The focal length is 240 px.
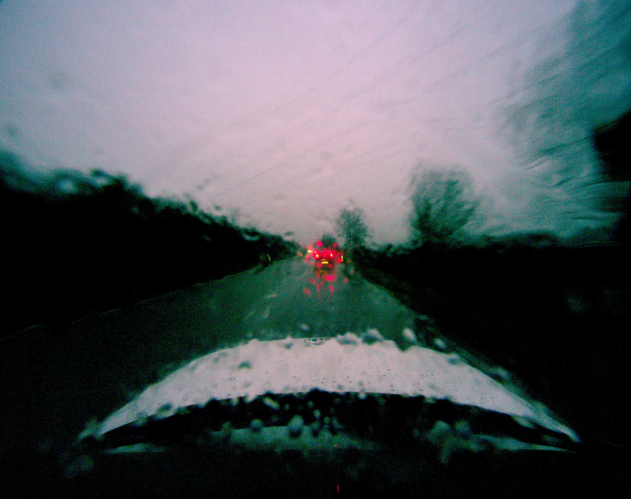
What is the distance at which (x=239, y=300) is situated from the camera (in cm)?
743

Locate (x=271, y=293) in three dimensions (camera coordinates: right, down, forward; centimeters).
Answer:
(-171, 159, 837)

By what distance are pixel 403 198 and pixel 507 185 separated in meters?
9.26

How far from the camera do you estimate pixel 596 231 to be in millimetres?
5850

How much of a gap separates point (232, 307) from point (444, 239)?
13141 mm

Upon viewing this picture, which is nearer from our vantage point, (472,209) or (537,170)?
(537,170)

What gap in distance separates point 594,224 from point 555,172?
233cm

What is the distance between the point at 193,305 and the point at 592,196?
470 inches

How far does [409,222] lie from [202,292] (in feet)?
50.6

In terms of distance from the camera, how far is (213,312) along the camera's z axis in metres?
6.10

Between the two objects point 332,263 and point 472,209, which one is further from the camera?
point 332,263

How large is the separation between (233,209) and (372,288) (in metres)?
24.5

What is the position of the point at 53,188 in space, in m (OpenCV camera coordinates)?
(-14.41, -3.17, 12.79)

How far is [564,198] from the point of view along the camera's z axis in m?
7.26

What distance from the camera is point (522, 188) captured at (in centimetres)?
796

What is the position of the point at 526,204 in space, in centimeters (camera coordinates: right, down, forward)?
(717, -150, 821)

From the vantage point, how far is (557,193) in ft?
24.4

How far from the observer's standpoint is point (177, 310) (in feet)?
21.1

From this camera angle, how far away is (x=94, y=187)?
41.0 feet

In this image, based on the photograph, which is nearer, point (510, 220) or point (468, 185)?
point (510, 220)

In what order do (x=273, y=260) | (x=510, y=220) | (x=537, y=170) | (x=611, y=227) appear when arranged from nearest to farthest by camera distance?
1. (x=611, y=227)
2. (x=537, y=170)
3. (x=510, y=220)
4. (x=273, y=260)

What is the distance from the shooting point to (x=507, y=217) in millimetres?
9688

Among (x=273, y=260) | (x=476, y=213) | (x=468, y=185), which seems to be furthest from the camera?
(x=273, y=260)
